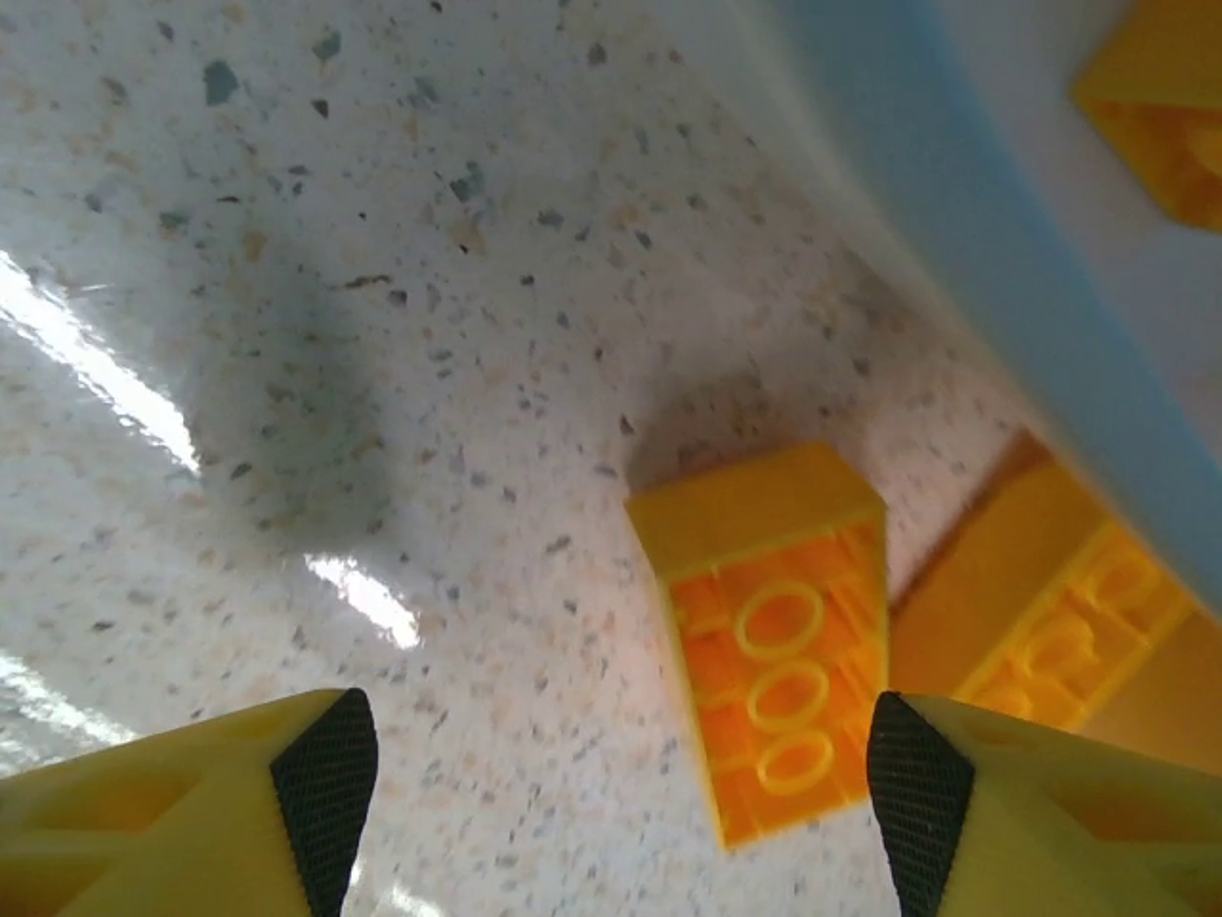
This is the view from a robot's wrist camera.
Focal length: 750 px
Prompt: I'd like the distance from the camera to the orange brick.
Response: Approx. 4.3 inches

Prompt: Does the orange brick fit in 3 inches of space side to side? Answer yes or no.
Response: Yes

Prompt: Roughly how far is the orange brick near (776, 661) from the white tray near (993, 213) in the actual scene?
Response: Approx. 2.7 inches

Prompt: Give me the range from the camera to the table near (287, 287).
Response: Approx. 3.5 inches

